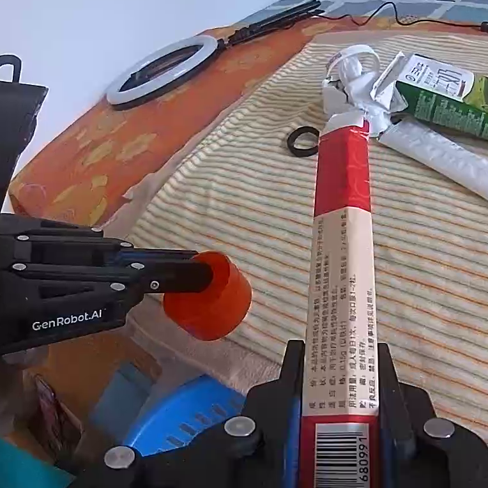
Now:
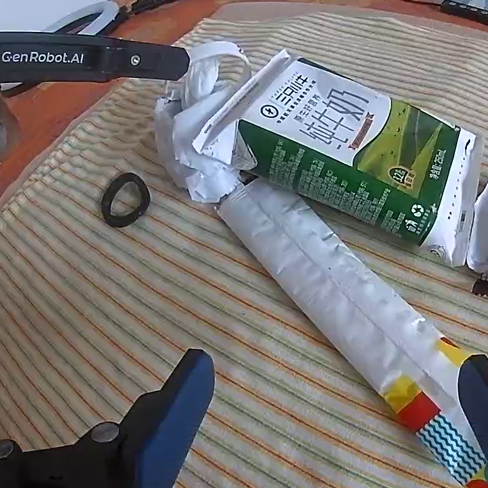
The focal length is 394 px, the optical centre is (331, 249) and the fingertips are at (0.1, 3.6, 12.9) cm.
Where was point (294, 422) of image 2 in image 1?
[458, 227]
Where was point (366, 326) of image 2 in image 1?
out of view
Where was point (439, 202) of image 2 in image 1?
out of view
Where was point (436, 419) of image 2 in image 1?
out of view
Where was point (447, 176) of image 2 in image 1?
out of view
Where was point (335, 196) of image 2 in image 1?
[456, 119]
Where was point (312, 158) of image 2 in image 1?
[440, 99]
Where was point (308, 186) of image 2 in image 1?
[440, 115]
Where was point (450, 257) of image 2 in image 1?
out of view
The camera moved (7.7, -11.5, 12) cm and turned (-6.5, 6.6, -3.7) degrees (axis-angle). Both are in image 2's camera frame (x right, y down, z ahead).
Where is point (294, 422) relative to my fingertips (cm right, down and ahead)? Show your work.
Same point in image 1: (458, 227)
Lens distortion: noticeable, but triangulation still works here
With the camera's turn undone = (458, 227) rotated by (6.5, -6.6, 3.7) degrees = (413, 190)
Disparity in y = 190 - 422 = -232 px
Pixels from centre = 190 - 249 = -59 px
Depth = (focal length × move down - pixels from centre × move ahead) / disparity = (394 × (-11.5) - (-59) × 12) / (-232) = (-4531 - (-708)) / (-232) = -3823 / (-232) = 16.5 cm
Right of the camera ≈ -1.7 cm
Down from the camera ≈ 7.9 cm
Offset = (right, down, depth) - fingertips = (-1.7, 7.9, 16.5) - (0.1, 3.6, 12.9) = (-1.8, 4.3, 3.6) cm
Is that point where the fingertips would close? no
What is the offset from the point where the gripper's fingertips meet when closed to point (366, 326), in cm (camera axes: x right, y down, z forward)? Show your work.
Same point in image 1: out of view, so can't triangulate
Estimated depth ≈ 16.5 cm
Right of the camera = (x - centre x) × depth / focal length = (366 - 331) × 16.5 / 394 = 1.5 cm
Down from the camera = (y - centre y) × depth / focal length = (326 - 249) × 16.5 / 394 = 3.2 cm
Offset = (right, down, depth) - fingertips = (1.5, 3.2, 16.5) - (0.1, 3.6, 12.9) = (1.4, -0.4, 3.6) cm
Is that point where the fingertips would close? no
